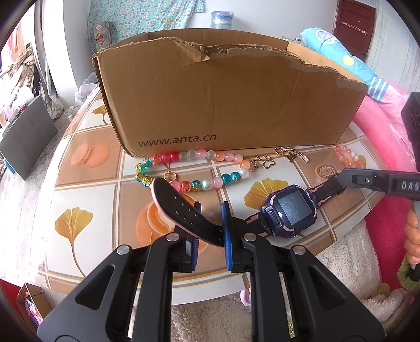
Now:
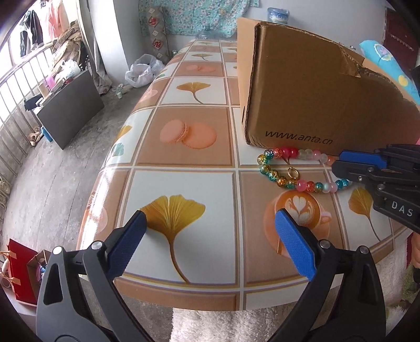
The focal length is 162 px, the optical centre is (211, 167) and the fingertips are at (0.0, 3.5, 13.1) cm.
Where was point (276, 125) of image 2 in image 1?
[143, 134]
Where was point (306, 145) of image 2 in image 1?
[188, 146]
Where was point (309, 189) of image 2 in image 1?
[184, 189]
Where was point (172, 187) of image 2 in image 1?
[73, 201]
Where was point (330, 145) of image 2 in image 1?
[216, 140]
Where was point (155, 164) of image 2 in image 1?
[65, 184]
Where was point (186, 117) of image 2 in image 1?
[92, 140]
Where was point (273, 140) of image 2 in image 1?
[150, 149]
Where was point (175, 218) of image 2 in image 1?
[74, 226]
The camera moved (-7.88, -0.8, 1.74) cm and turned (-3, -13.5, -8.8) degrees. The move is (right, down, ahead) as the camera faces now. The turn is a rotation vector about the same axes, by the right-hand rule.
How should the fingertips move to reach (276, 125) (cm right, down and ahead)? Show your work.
In image 1: (143, 134)
Lens distortion: too large to triangulate
Estimated depth ≈ 12.7 cm
Right of the camera ≈ 5.6 cm
Down from the camera ≈ -3.6 cm
From the fingertips = (right, down, depth) - fingertips = (5.6, -3.6, 12.7) - (0.0, 3.5, 13.1) = (5.6, -7.1, -0.4) cm
Between the fingers? no
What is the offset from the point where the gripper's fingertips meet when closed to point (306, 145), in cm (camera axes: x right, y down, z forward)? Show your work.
In image 1: (188, 146)
Lens distortion: too large to triangulate
Estimated depth ≈ 14.0 cm
Right of the camera ≈ 9.5 cm
Down from the camera ≈ -2.2 cm
From the fingertips = (right, down, depth) - fingertips = (9.5, -2.2, 14.0) - (0.0, 3.5, 13.1) = (9.5, -5.7, 0.9) cm
Between the fingers? no
